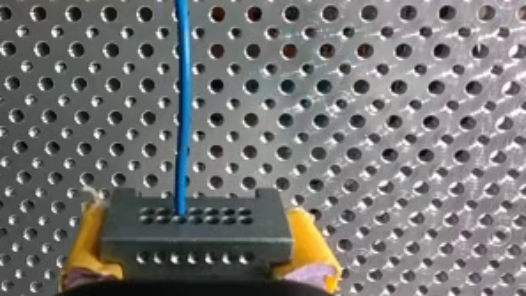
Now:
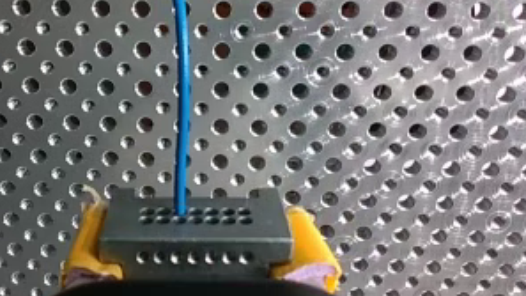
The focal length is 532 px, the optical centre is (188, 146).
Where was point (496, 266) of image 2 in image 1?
[498, 276]
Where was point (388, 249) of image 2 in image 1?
[401, 260]
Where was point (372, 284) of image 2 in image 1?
[387, 292]
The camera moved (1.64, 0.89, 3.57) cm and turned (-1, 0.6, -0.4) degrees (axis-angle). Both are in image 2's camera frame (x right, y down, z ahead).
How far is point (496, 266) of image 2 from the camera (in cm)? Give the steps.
In image 1: (498, 276)
Lens distortion: small
Without the rotation = (498, 276) rotated by (1, -0.6, 0.4) degrees = (488, 268)
Disparity in x = 488 - 496 = -8 px, too small to triangulate
Depth by eye ≈ 29.8 cm
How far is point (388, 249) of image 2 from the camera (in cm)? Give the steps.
In image 1: (401, 260)
Lens distortion: small
Without the rotation = (401, 260) rotated by (1, -0.6, 0.4) degrees = (393, 251)
Disparity in x = 393 - 388 = 5 px, too small to triangulate
Depth by eye ≈ 29.9 cm
